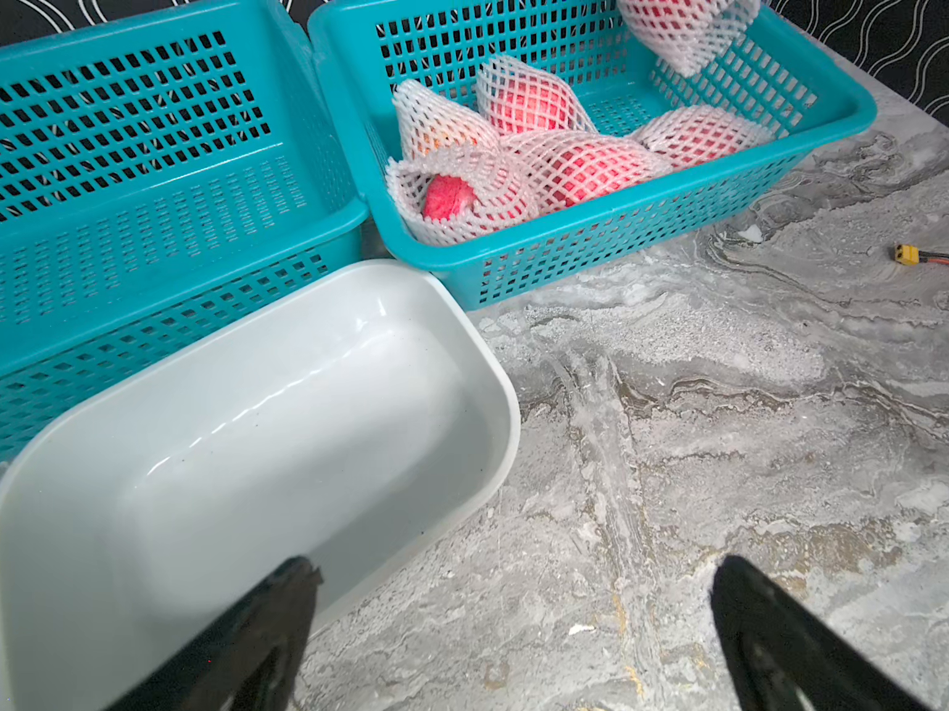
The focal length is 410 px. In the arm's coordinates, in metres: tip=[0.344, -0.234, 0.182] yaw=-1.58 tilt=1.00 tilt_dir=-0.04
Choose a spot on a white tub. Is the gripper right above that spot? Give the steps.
White tub: at (498, 409)
Where the gripper would land: (507, 599)
Error right in the image: about -0.007 m
Error up in the image: about 0.086 m
Image right, in the arm's axes = (cos(yaw), sin(yaw)) = (cos(-1.58), sin(-1.58)) = (-0.009, -1.000)
Image up, in the arm's axes = (-sin(yaw), cos(yaw)) = (1.000, -0.009)
Move = error right * image right + error up * image up = -0.007 * (-0.009, -1.000) + 0.086 * (1.000, -0.009) = (0.086, 0.006) m
New position = tip + move = (0.344, -0.234) + (0.086, 0.006) = (0.430, -0.228) m
Distance to move = sqrt(0.086^2 + 0.006^2) = 0.086 m
Lined up (within 0.02 m)? 0.086 >= 0.02, so no
